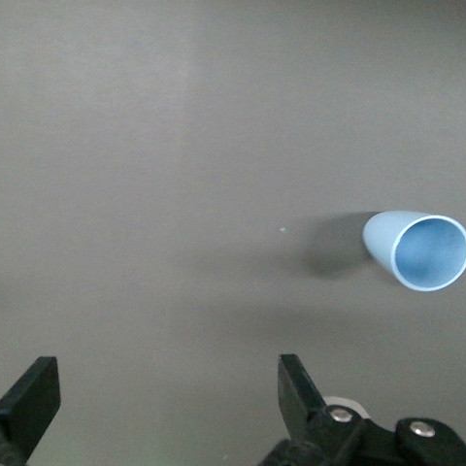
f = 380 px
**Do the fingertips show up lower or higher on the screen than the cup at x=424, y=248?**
Lower.

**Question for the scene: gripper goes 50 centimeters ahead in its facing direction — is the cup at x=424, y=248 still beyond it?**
No.

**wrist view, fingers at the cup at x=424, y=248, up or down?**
up

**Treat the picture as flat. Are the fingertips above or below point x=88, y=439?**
Above.

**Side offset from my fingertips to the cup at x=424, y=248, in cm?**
right 29.1

